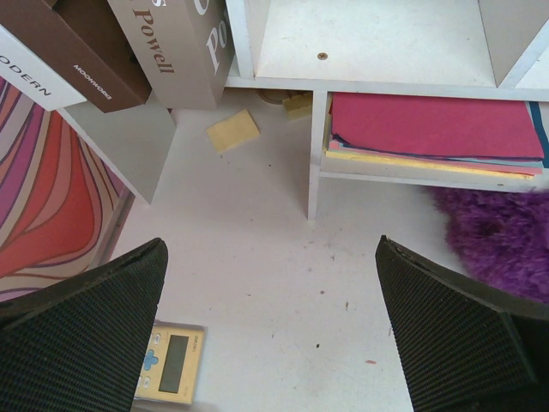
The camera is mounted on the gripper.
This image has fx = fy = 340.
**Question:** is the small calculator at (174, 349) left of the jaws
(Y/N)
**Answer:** Y

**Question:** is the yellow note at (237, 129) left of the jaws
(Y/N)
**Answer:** Y

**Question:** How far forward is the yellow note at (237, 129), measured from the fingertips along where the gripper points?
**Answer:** ~14.2 inches

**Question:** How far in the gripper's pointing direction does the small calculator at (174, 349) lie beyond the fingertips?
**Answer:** ~1.5 inches

